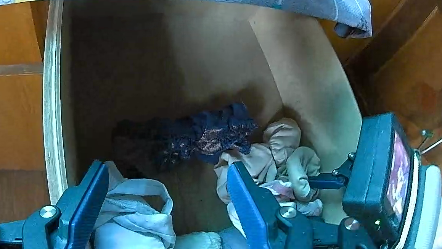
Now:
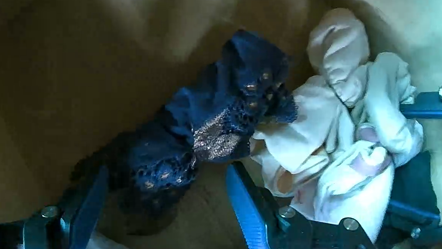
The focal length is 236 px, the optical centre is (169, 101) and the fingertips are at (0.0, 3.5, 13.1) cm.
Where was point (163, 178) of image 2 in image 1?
[180, 146]
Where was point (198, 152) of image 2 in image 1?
[200, 142]
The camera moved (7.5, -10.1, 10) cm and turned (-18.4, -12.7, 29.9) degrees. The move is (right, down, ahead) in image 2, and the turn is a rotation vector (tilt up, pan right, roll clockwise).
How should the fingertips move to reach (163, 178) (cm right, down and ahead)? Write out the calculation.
In image 1: (180, 146)
Lens distortion: small
Corrected for the turn = (180, 146) rotated by (18.4, 12.7, -29.9) degrees = (234, 47)
Parallax in y = 47 − 178 = -131 px
Pixels from centre = 47 − 101 = -54 px
Depth = (focal length × move down − pixels from centre × move ahead) ÷ parallax = (236 × (-10.1) − (-54) × 10) ÷ (-131) = (-2383.6 − (-540)) ÷ (-131) = -1843.6 ÷ (-131) = 14.1 cm
Right of the camera ≈ -0.4 cm
Down from the camera ≈ 4.8 cm
From the fingertips = (right, down, depth) − fingertips = (-0.4, 4.8, 14.1) − (0.0, 3.5, 13.1) = (-0.4, 1.3, 1.0) cm
Is that point where the fingertips would close? maybe
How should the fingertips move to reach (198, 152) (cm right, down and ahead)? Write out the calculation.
In image 1: (200, 142)
Lens distortion: small
Corrected for the turn = (200, 142) rotated by (18.4, 12.7, -29.9) degrees = (252, 32)
Parallax in y = 32 − 152 = -120 px
Pixels from centre = 32 − 101 = -69 px
Depth = (focal length × move down − pixels from centre × move ahead) ÷ parallax = (236 × (-10.1) − (-69) × 10) ÷ (-120) = (-2383.6 − (-690)) ÷ (-120) = -1693.6 ÷ (-120) = 14.1 cm
Right of the camera = (x − centre x) × depth ÷ focal length = (198 − 169) × 14.1 ÷ 236 = 1.7 cm
Down from the camera = (y − centre y) × depth ÷ focal length = (152 − 101) × 14.1 ÷ 236 = 3.0 cm
From the fingertips = (right, down, depth) − fingertips = (1.7, 3.0, 14.1) − (0.0, 3.5, 13.1) = (1.7, -0.5, 1.0) cm
Is that point where the fingertips would close? maybe
